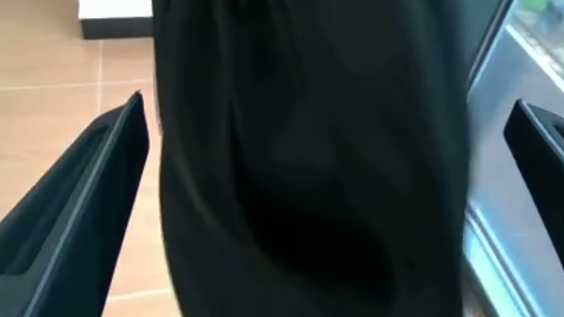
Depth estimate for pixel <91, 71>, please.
approx. 1610 millimeters

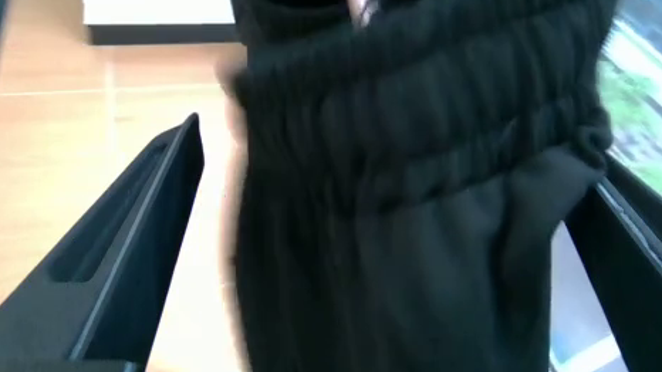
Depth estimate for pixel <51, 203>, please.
approx. 1233 millimeters

